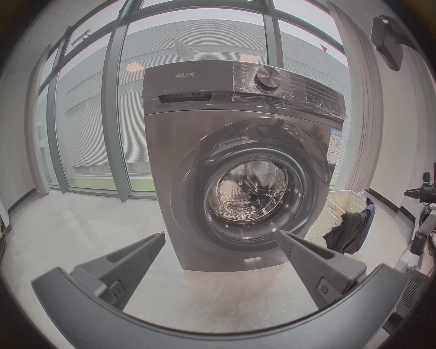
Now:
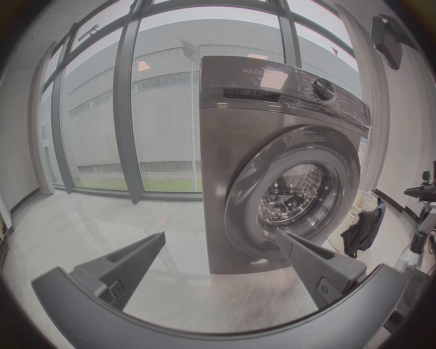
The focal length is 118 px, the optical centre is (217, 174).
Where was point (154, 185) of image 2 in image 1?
[141, 184]
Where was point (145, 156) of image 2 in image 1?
[134, 156]
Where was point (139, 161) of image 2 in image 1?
[127, 161]
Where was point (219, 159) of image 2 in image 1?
[163, 160]
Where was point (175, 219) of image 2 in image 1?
[159, 217]
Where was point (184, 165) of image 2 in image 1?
hidden
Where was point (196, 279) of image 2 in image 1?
[170, 274]
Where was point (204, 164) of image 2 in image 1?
[152, 165]
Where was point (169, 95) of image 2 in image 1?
hidden
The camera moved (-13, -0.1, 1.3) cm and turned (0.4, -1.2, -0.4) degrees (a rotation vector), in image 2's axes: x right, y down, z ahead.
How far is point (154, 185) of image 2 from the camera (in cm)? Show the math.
Same point in image 1: (141, 184)
Lens distortion: too large to triangulate
Depth by eye ≈ 112.7 cm
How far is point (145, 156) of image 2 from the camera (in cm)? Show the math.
Same point in image 1: (134, 156)
Lens distortion: too large to triangulate
Depth by eye ≈ 101.1 cm
